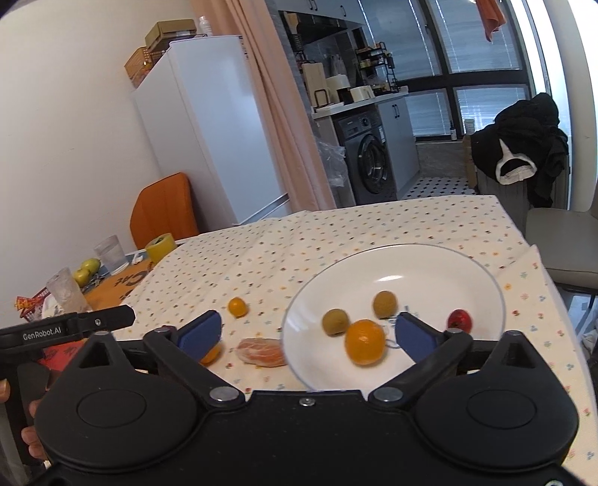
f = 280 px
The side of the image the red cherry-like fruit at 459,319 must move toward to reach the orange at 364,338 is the left.
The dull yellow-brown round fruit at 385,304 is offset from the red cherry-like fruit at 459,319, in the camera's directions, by 5.5 cm to the left, 0.6 cm up and 5.4 cm forward.
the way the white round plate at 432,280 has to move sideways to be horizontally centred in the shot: left.
